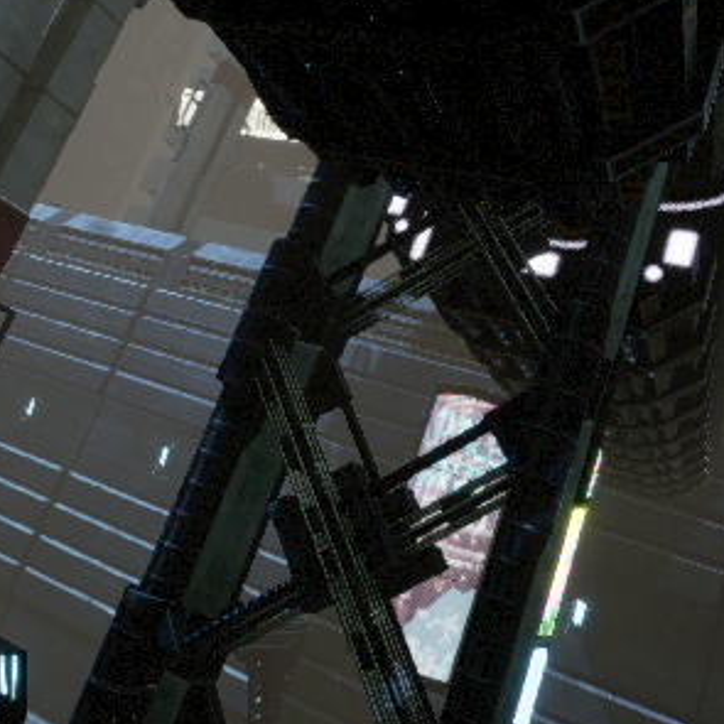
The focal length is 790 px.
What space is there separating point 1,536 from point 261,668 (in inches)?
404

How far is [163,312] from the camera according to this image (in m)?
24.7

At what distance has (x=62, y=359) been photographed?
84.3ft

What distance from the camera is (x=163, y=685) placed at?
6935 millimetres

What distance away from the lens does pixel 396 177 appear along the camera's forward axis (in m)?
5.72

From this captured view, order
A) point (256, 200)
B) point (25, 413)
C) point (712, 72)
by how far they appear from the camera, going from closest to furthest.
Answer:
point (712, 72), point (25, 413), point (256, 200)

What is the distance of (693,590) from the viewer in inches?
660

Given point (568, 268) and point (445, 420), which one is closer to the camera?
point (568, 268)

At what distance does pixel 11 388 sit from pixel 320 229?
2246 centimetres

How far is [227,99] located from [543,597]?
95.0 feet

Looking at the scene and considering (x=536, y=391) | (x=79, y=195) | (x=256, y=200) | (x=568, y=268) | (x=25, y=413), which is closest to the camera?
(x=536, y=391)

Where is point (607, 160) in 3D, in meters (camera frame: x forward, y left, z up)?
(4.59, -1.50, 1.23)

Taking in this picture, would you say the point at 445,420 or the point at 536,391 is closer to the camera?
the point at 536,391

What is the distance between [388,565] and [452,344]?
15.8 metres

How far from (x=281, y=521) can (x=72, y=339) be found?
70.8ft

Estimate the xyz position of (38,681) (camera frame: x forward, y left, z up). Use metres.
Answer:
(22.73, 8.61, -8.46)

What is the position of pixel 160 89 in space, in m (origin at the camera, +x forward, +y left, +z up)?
(65.15, 16.53, 22.90)

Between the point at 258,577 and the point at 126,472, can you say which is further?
the point at 126,472

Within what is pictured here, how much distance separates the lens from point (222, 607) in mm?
7009

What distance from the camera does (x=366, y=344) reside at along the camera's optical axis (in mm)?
21675

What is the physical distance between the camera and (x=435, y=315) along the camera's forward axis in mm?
21550

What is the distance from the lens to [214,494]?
6.52 m

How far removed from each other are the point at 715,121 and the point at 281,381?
179 inches
